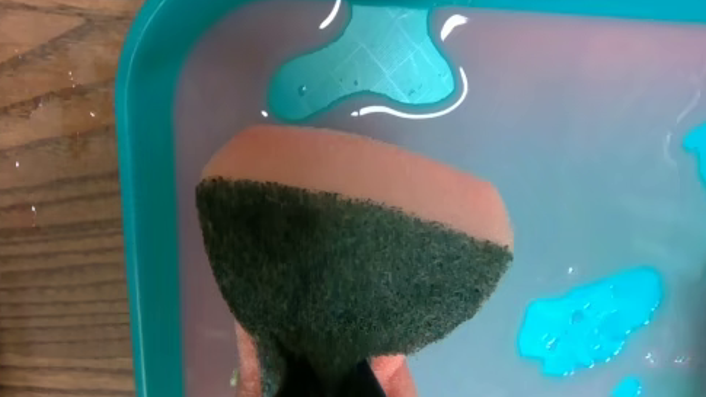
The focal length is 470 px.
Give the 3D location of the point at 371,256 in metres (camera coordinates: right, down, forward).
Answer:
(0.003, 0.010, 0.081)

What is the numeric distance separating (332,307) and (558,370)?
15.0 cm

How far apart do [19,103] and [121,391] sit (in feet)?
0.361

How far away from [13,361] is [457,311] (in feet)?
0.559

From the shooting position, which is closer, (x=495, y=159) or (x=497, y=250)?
(x=497, y=250)

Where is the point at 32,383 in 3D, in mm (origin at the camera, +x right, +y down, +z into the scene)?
(-121, 70, 169)

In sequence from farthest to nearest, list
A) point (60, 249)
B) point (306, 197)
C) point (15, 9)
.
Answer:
point (60, 249) → point (15, 9) → point (306, 197)

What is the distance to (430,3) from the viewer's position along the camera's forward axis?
5.86 inches

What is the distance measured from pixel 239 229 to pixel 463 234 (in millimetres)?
39

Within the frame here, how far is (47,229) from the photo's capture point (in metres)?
0.155

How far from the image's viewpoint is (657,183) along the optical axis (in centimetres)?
17.5

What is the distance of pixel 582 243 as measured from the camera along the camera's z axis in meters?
0.178

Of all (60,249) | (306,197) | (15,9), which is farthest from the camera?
(60,249)

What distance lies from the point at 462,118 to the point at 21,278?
162 mm

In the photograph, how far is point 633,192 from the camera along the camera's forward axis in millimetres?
175

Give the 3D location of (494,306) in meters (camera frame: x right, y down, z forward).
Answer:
(0.053, 0.041, 0.181)

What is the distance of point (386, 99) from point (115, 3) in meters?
0.088

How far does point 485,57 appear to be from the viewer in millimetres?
156

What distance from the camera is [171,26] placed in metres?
0.136

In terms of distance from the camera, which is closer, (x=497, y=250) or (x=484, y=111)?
(x=497, y=250)

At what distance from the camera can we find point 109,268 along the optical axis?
6.34 inches

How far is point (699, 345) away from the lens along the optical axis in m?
0.197

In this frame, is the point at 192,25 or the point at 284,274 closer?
the point at 284,274
